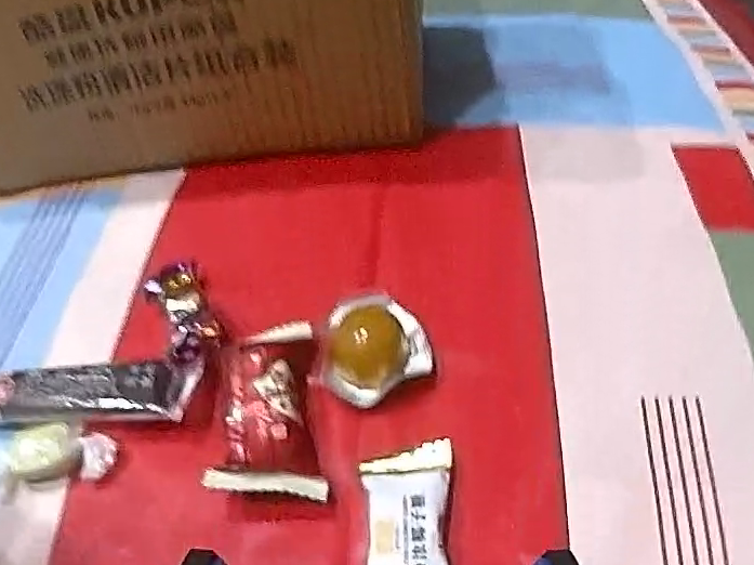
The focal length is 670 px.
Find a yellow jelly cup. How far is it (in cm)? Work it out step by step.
Pixel: (369, 346)
Opposite edges: (317, 376), (419, 321)
Apparent size = sqrt((419 - 317)**2 + (376 - 321)**2) = 116 px
Real size ~ 3.8 cm
Distance from the camera = focal length * real size / apparent size = 670 * 3.8 / 116 = 21.9 cm
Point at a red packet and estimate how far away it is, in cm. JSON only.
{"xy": [267, 423], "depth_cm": 18.9}
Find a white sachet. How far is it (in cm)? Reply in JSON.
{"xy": [407, 548], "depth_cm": 17.1}
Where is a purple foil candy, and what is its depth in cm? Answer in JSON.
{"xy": [186, 304], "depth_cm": 22.2}
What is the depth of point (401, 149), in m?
0.288
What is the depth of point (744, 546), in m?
0.167
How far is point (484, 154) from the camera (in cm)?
28.1
